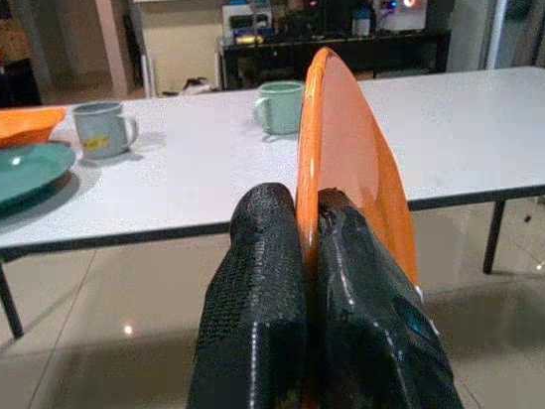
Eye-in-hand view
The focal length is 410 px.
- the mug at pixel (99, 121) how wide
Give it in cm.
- about 9.3 cm
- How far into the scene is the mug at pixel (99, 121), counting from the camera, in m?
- about 0.605 m
